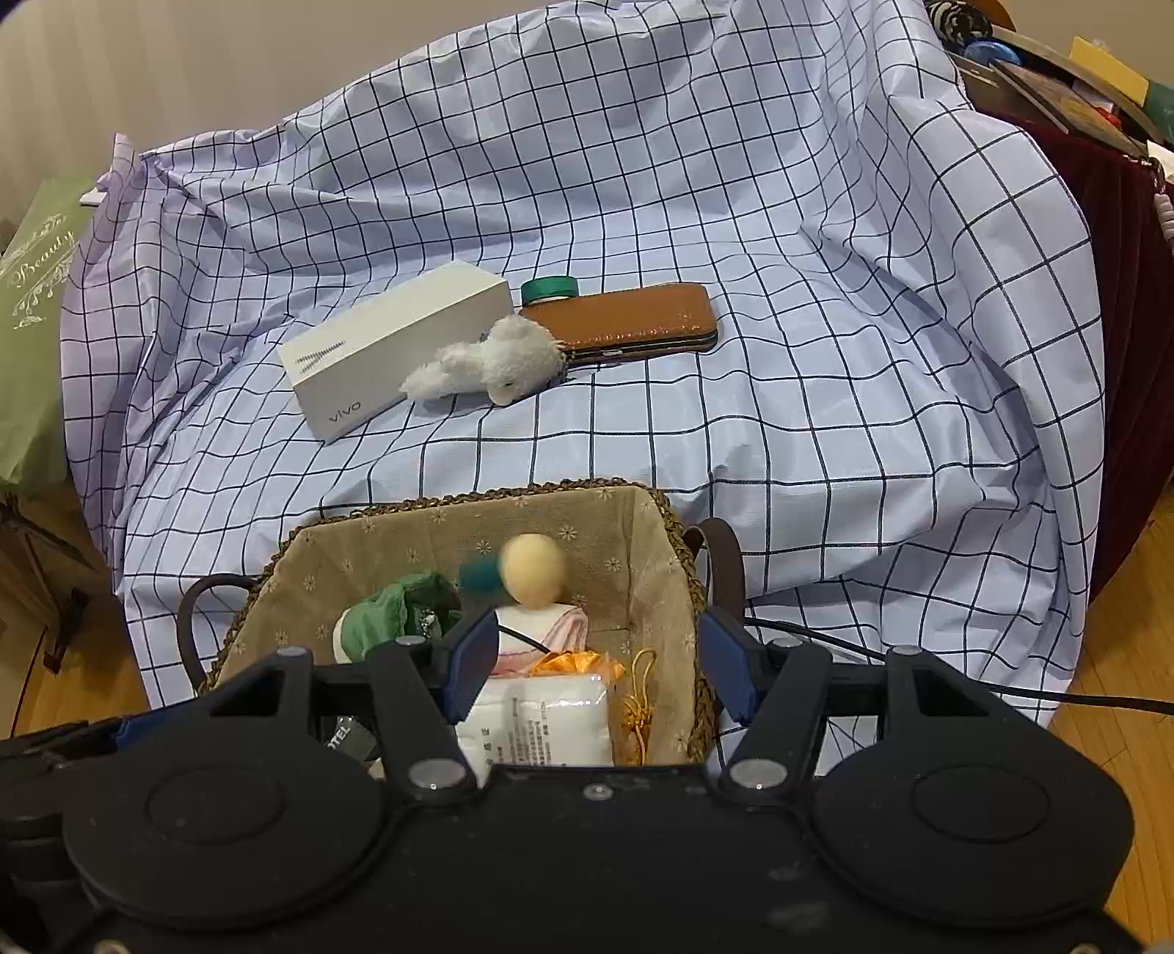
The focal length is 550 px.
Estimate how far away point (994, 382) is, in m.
0.278
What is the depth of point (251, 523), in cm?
33.2
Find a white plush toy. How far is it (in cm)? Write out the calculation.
Position in the image: (519, 356)
Edges: (469, 342), (500, 405)
Span in the image = sqrt((500 - 469)**2 + (405 - 342)**2) = 70 px
True span ~ 4.7 cm
Distance = focal length * true span / span in the image = 550 * 4.7 / 70 = 36.9 cm
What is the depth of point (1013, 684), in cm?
30.2
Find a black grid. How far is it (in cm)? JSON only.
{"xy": [890, 422], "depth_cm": 31.0}
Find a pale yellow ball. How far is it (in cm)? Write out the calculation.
Position in the image: (532, 564)
Edges: (528, 533), (536, 609)
Span in the image = sqrt((536 - 528)**2 + (609 - 533)**2) = 76 px
True span ~ 4.3 cm
Distance = focal length * true span / span in the image = 550 * 4.3 / 76 = 31.1 cm
